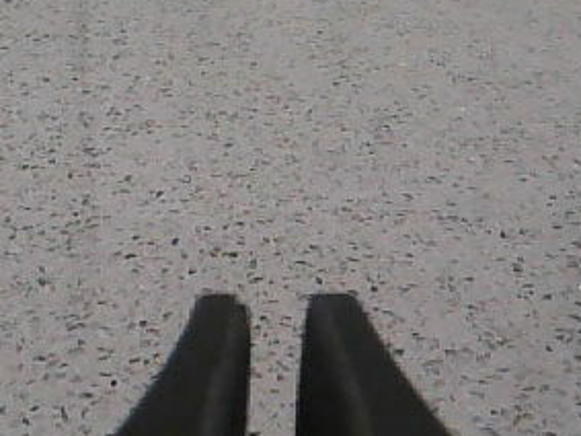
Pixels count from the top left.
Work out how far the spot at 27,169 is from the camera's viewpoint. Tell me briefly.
The estimated depth of the spot at 27,169 from the camera is 28.6 centimeters.
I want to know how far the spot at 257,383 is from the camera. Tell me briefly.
In camera coordinates, the spot at 257,383 has a depth of 22.5 centimeters.
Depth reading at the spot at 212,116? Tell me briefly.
In this image, the depth of the spot at 212,116 is roughly 32.2 centimeters.
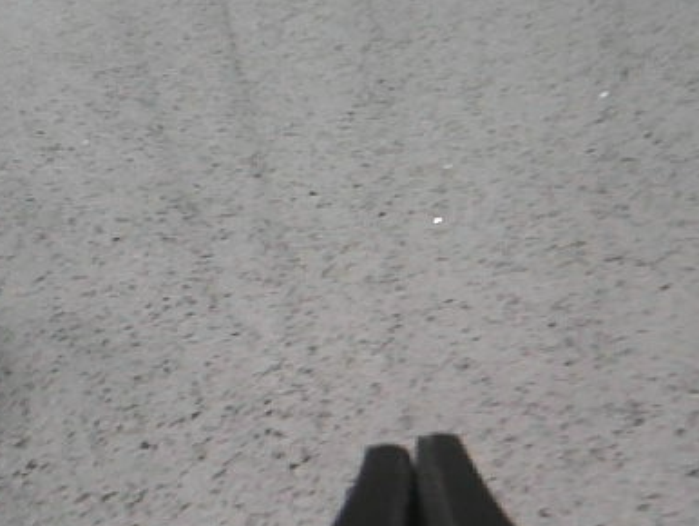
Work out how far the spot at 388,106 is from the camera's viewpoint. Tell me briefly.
The estimated depth of the spot at 388,106 from the camera is 36.4 centimeters.
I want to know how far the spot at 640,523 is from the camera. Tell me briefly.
In camera coordinates, the spot at 640,523 has a depth of 20.5 centimeters.
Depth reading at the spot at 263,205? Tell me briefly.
In this image, the depth of the spot at 263,205 is roughly 32.4 centimeters.
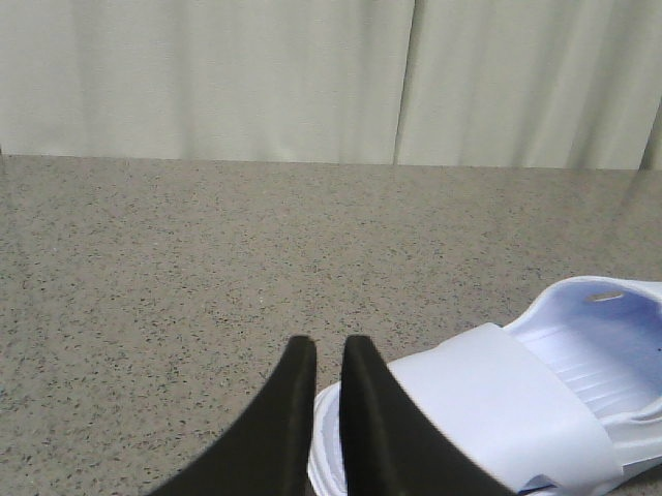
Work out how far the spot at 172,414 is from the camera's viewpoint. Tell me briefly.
The estimated depth of the spot at 172,414 from the camera is 27.5 centimeters.
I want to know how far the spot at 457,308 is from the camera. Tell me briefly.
In camera coordinates, the spot at 457,308 has a depth of 39.7 centimeters.
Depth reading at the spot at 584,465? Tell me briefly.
In this image, the depth of the spot at 584,465 is roughly 22.8 centimeters.
